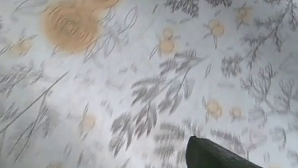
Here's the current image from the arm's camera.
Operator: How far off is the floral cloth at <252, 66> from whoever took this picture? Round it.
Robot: About 0.31m.
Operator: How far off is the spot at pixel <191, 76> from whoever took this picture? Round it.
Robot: About 0.29m.
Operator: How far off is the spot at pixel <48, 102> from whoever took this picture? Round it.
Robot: About 0.25m.
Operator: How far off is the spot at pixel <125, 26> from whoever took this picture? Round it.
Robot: About 0.29m.
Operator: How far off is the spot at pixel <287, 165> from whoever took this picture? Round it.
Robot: About 0.29m.
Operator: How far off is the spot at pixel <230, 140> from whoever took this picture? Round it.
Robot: About 0.29m.
